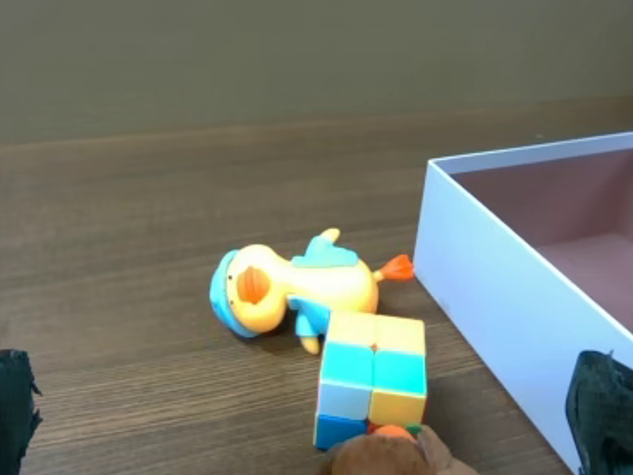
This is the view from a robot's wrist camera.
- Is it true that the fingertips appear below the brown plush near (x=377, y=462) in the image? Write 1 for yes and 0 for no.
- 0.
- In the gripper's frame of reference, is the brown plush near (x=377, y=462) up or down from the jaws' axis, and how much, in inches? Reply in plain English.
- The gripper's vertical error to the brown plush near (x=377, y=462), expressed in its own frame, is 4.5in down.
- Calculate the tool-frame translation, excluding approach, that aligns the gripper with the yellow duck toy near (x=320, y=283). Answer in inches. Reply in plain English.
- To line the gripper up with the yellow duck toy near (x=320, y=283) in its own frame, it should move 0.4in to the right and 4.9in down.
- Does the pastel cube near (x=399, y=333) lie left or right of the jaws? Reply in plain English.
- From the hand's current position, the pastel cube near (x=399, y=333) is to the right.
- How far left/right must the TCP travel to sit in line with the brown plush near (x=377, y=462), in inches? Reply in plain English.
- With respect to the gripper tips, the lateral displacement of the brown plush near (x=377, y=462) is 1.1in to the right.
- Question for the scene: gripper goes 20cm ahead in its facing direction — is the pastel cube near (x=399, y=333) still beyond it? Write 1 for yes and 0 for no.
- 0
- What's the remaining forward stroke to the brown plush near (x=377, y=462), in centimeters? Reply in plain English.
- Depth-wise, along the approach, the brown plush near (x=377, y=462) lies in front of the fingers by 6.9cm.
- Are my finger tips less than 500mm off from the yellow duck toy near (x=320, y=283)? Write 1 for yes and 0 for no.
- 1
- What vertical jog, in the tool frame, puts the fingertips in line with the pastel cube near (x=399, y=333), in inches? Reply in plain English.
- The up/down offset of the pastel cube near (x=399, y=333) from the tool axis, in gripper coordinates, is 4.8in down.
